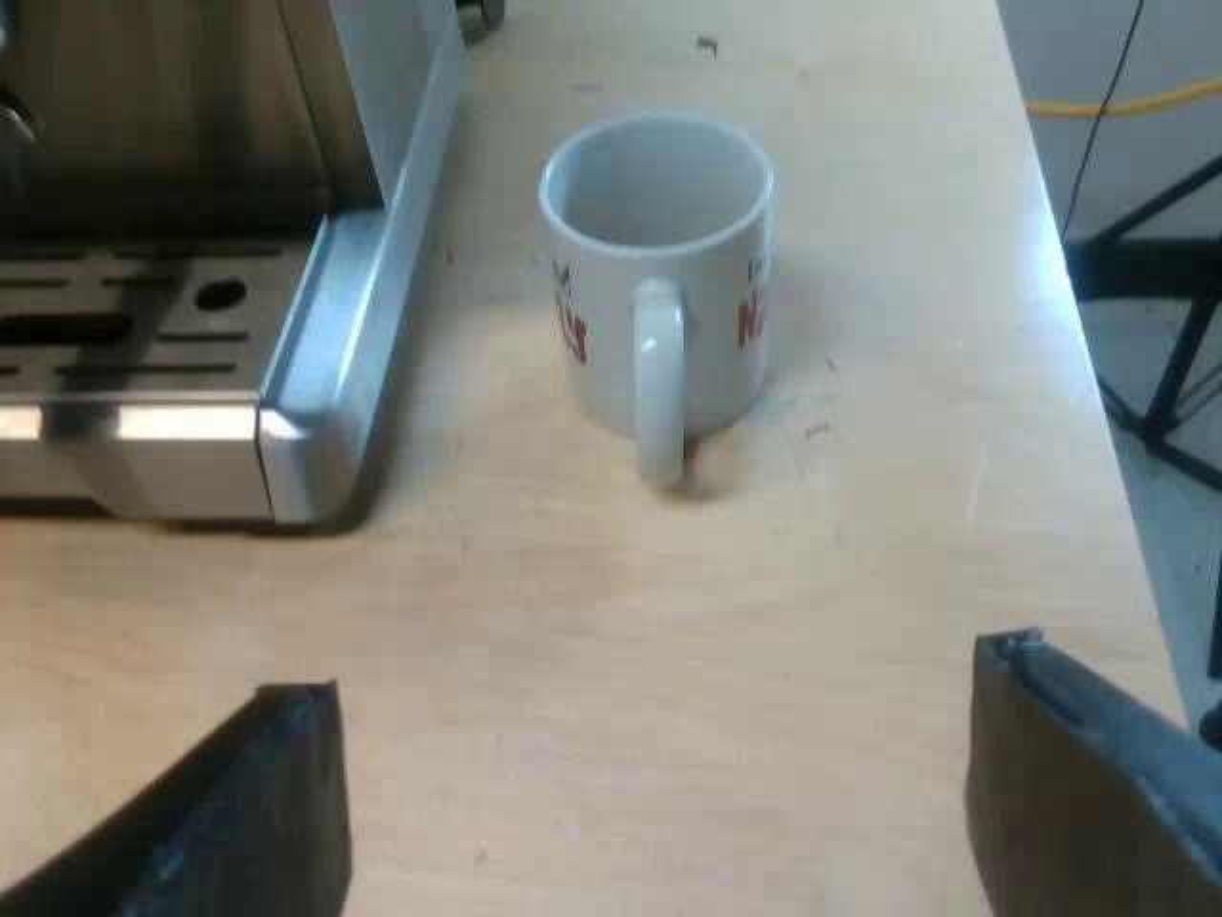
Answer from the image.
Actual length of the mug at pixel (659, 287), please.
Around 0.136 metres long.
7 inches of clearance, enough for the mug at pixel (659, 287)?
yep
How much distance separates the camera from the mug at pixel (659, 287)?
That's 0.382 metres.
